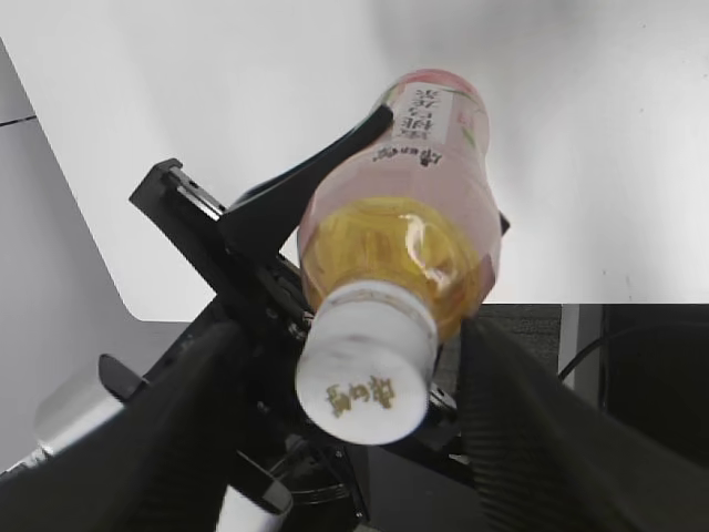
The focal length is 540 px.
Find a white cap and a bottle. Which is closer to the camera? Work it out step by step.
White cap: at (366, 366), depth ≈ 10.9 cm
Bottle: at (400, 233), depth ≈ 13.6 cm
Depths: 10.9 < 13.6
Answer: white cap
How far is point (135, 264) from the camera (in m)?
0.66
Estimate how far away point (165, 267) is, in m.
0.63
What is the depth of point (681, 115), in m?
0.29
